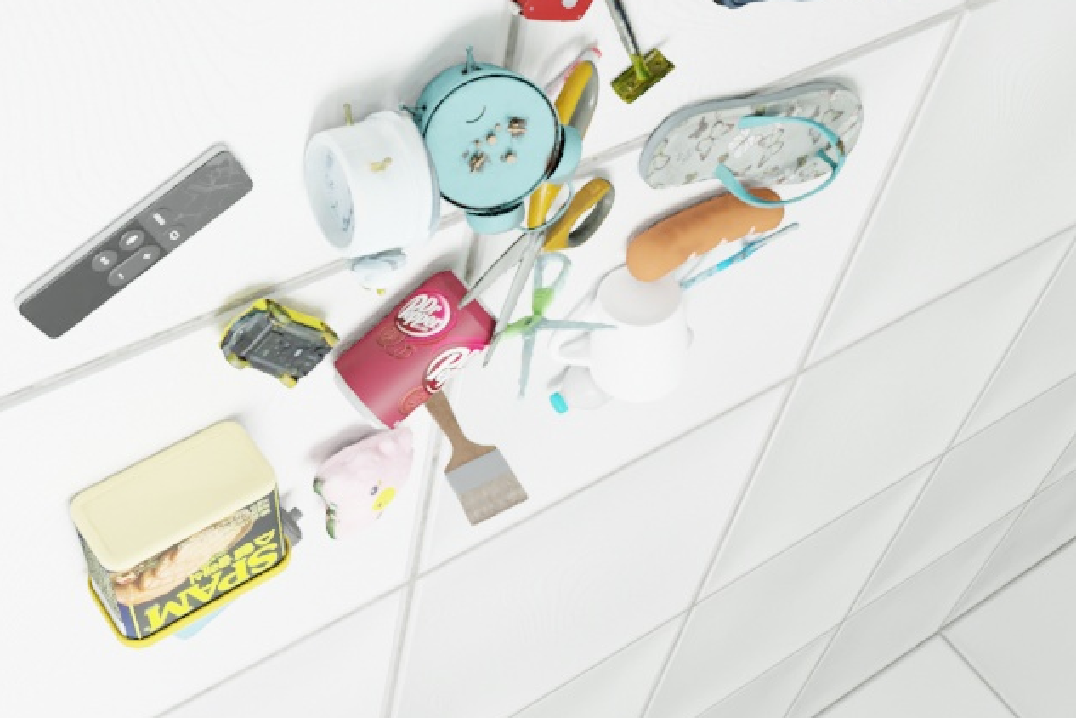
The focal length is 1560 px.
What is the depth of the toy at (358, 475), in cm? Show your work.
Edges: (313, 489), (414, 451)
Real span across the line of sight ~ 8.2 cm
Apparent span = sqrt((414 - 313)**2 + (489 - 451)**2) = 108 px
Distance = focal length * real span / apparent span = 1560 * 8.2 / 108 = 118.4 cm
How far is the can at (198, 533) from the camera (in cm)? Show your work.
Edges: (88, 582), (277, 487)
Real span across the line of sight ~ 14.5 cm
Apparent span = sqrt((277 - 88)**2 + (582 - 487)**2) = 212 px
Distance = focal length * real span / apparent span = 1560 * 14.5 / 212 = 106.7 cm
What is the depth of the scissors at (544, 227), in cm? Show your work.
Edges: (596, 101), (484, 351)
Real span across the line of sight ~ 18.7 cm
Apparent span = sqrt((596 - 484)**2 + (351 - 101)**2) = 274 px
Distance = focal length * real span / apparent span = 1560 * 18.7 / 274 = 106.5 cm
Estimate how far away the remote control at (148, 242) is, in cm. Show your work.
Edges: (29, 322), (239, 162)
Real span across the line of sight ~ 14.8 cm
Apparent span = sqrt((239 - 29)**2 + (322 - 162)**2) = 264 px
Distance = focal length * real span / apparent span = 1560 * 14.8 / 264 = 87.5 cm
